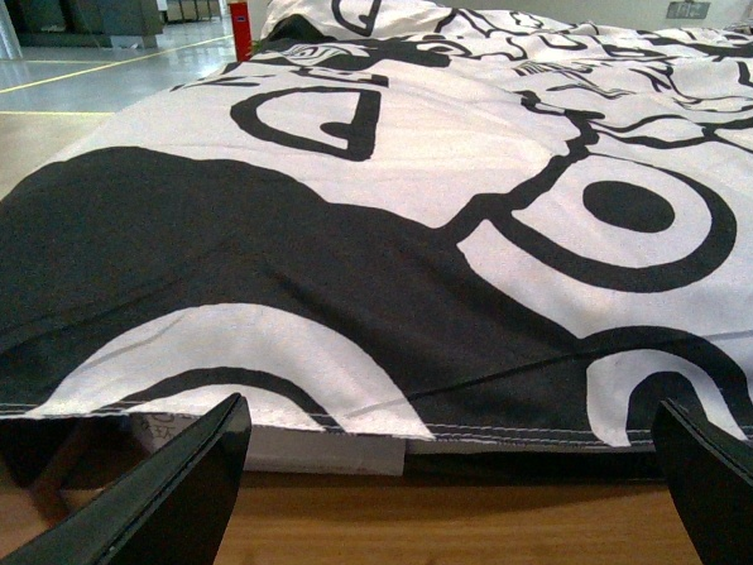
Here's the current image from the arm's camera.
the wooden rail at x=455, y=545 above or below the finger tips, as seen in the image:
below
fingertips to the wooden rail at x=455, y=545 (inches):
7.3
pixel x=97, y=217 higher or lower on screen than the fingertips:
higher
